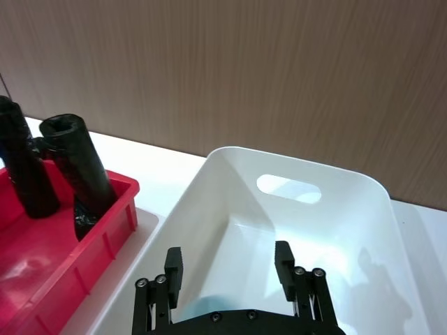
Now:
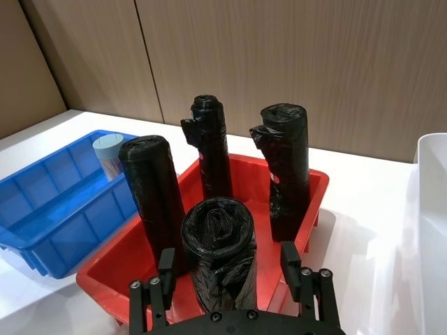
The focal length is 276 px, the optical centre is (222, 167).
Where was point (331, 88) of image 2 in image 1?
[173, 92]
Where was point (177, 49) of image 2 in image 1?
[16, 33]
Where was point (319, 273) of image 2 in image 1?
on the gripper
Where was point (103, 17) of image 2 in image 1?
out of view
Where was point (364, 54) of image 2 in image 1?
[196, 61]
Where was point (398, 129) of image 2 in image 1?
[233, 134]
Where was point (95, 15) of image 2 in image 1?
out of view
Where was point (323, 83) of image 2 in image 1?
[166, 86]
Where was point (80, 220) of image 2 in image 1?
out of view
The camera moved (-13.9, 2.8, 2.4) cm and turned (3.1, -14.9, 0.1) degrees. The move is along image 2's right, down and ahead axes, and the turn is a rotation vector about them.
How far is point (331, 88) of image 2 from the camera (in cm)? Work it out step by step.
Same point in image 1: (173, 92)
Lens distortion: small
Corrected for the turn = (173, 92) rotated by (-3.1, 14.9, -0.1) degrees = (245, 109)
Disparity in x = 245 − 331 = -86 px
Pixels from centre = 245 − 222 = 23 px
Depth = (focal length × move right − pixels from centre × move ahead) ÷ disparity = (276 × (-13.9) − 23 × 2.4) ÷ (-86) = (-3836.4 − 55.2) ÷ (-86) = -3891.6 ÷ (-86) = 45.3 cm
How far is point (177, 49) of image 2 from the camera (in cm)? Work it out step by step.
Same point in image 1: (16, 33)
Lens distortion: small
Corrected for the turn = (16, 33) rotated by (-3.1, 14.9, -0.1) degrees = (114, 68)
Disparity in x = 114 − 177 = -63 px
Pixels from centre = 114 − 222 = -108 px
Depth = (focal length × move right − pixels from centre × move ahead) ÷ disparity = (276 × (-13.9) − (-108) × 2.4) ÷ (-63) = (-3836.4 − (-259.2)) ÷ (-63) = -3577.2 ÷ (-63) = 56.8 cm
